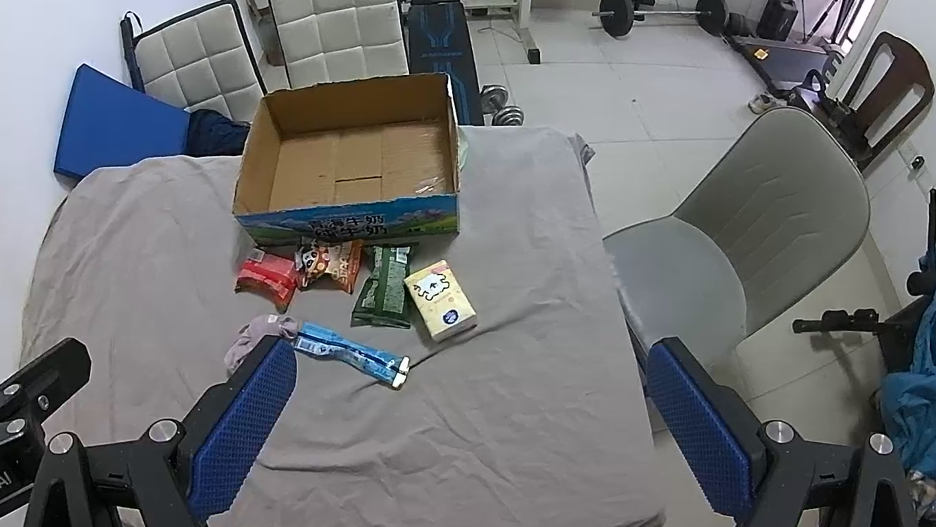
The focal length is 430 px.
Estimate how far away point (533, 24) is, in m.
2.228
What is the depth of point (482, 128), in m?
0.753
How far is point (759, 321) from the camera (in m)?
0.808
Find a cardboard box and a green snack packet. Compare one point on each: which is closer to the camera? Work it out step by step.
Cardboard box: at (356, 159), depth ≈ 71.1 cm
Green snack packet: at (383, 305), depth ≈ 55.4 cm
Comparison: 55.4 < 71.1
Closer to the camera: green snack packet
